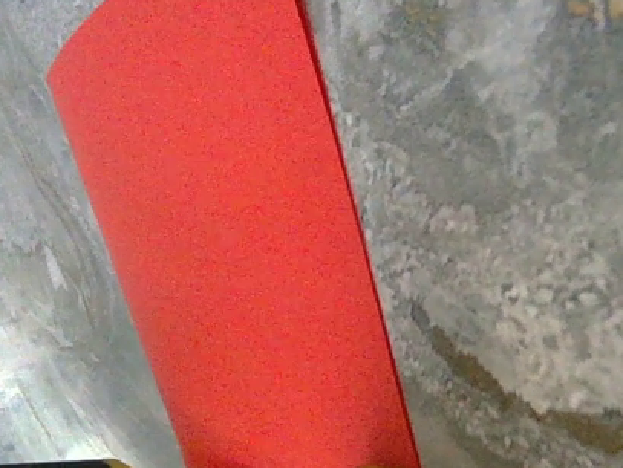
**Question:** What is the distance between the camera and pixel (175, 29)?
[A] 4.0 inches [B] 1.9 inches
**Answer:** A

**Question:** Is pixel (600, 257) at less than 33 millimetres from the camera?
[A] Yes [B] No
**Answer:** B

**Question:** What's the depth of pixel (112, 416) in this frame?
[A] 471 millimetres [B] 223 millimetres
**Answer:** B

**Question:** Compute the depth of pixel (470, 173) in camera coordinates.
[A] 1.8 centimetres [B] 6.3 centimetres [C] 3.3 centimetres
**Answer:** B

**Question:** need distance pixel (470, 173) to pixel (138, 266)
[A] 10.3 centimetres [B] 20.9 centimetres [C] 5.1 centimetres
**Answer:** A

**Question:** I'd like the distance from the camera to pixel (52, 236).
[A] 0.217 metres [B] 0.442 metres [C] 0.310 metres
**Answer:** A

